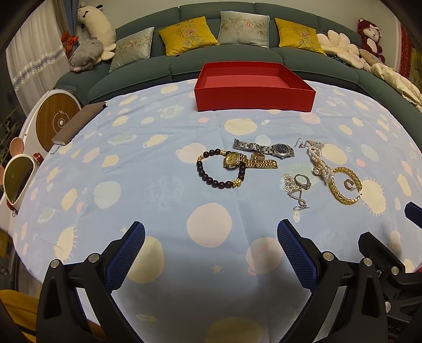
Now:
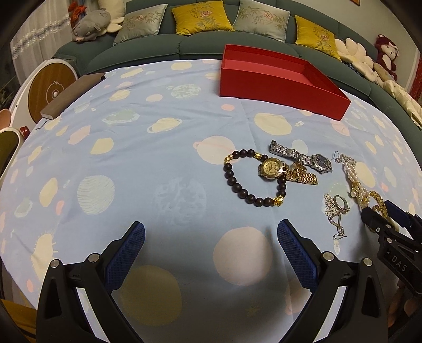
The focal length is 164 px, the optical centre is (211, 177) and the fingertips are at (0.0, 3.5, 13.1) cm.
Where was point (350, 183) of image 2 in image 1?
[314, 163]
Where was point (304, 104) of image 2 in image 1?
[272, 104]
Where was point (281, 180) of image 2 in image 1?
[240, 168]
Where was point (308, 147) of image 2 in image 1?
[271, 139]
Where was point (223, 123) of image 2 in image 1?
[199, 133]
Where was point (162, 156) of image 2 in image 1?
[154, 163]
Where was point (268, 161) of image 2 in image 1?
[229, 155]
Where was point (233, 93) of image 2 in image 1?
[208, 107]
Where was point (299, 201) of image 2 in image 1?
[259, 182]
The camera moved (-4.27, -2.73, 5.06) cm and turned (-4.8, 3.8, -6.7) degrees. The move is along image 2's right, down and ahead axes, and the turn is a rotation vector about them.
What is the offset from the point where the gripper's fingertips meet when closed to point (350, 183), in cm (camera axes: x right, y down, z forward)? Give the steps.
Same point in image 1: (314, 163)
Lens distortion: too large to triangulate
Depth ≈ 15.2 cm
Right of the camera ≈ 17.5 cm
Down from the camera ≈ 0.8 cm
Offset = (right, down, depth) − fingertips = (17.5, 0.8, 15.2) − (0.0, 3.5, 13.1) = (17.5, -2.7, 2.1) cm
Between the fingers? no
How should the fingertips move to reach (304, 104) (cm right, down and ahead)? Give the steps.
Same point in image 1: (272, 104)
Lens distortion: too large to triangulate
Depth ≈ 22.5 cm
Right of the camera ≈ 15.6 cm
Down from the camera ≈ -12.4 cm
Offset = (right, down, depth) − fingertips = (15.6, -12.4, 22.5) − (0.0, 3.5, 13.1) = (15.6, -15.9, 9.4) cm
Between the fingers? no
